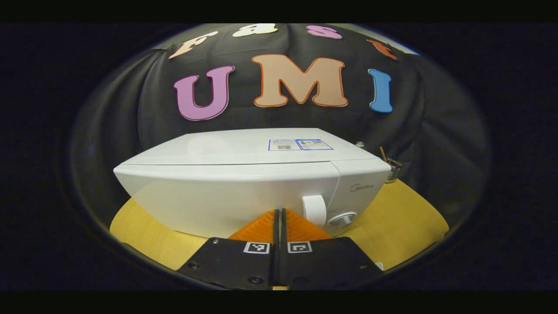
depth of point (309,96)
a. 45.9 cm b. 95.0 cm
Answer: a
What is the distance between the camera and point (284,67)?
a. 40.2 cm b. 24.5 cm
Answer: a
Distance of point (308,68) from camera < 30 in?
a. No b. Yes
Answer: b
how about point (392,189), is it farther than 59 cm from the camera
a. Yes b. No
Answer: b
